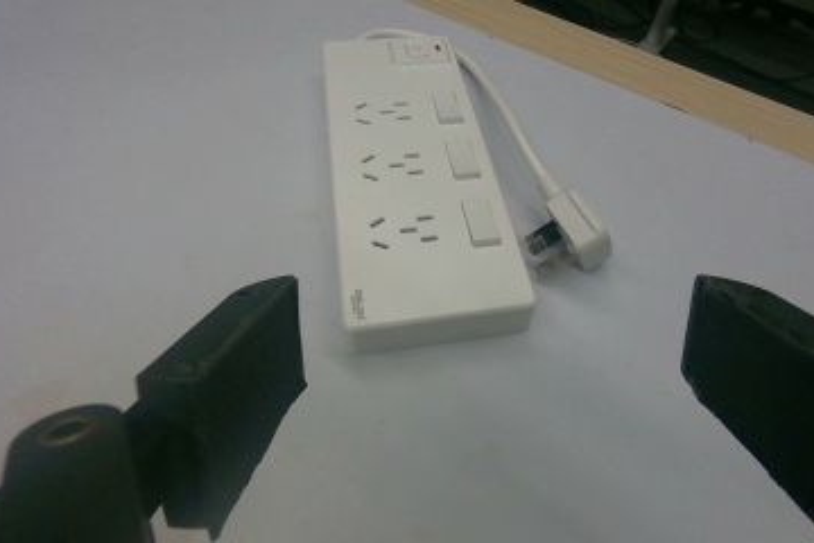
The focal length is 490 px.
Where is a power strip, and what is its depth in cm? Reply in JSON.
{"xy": [435, 283], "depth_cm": 22.0}
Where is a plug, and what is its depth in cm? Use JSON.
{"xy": [573, 236], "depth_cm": 23.2}
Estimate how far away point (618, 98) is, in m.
0.341
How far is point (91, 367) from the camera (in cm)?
21.5
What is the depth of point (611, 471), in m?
0.203
